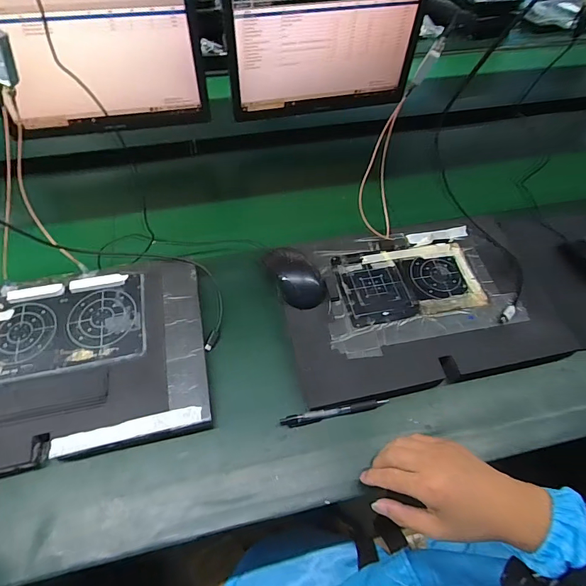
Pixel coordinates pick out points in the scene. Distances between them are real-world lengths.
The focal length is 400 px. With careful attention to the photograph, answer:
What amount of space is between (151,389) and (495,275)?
52.0 cm

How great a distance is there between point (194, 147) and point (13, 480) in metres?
0.65

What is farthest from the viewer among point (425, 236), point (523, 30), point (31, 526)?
point (523, 30)

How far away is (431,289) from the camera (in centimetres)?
59.5

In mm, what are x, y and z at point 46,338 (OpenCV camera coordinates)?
(-326, 60, 526)

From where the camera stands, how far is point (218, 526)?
44.4 cm

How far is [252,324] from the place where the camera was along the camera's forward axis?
573 millimetres

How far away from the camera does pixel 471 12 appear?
1069 millimetres

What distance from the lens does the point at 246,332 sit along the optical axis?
56.8 cm

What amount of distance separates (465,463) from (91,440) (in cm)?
41.1

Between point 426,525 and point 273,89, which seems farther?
point 273,89

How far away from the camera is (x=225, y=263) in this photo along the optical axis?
23.92 inches

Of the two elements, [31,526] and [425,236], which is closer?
[31,526]

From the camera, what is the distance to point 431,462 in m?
0.40

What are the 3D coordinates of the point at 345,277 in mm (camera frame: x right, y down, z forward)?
(79, -23, 603)

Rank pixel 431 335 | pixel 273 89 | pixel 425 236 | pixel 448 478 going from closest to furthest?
pixel 448 478 < pixel 431 335 < pixel 425 236 < pixel 273 89

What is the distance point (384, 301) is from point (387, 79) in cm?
50.0

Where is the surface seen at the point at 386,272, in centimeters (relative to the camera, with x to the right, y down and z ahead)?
(14.2, -3.1, 60.6)

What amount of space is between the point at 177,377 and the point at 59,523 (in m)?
0.20

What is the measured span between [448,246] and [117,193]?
653 millimetres

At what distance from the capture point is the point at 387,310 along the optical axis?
1.869 feet

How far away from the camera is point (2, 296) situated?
555 millimetres
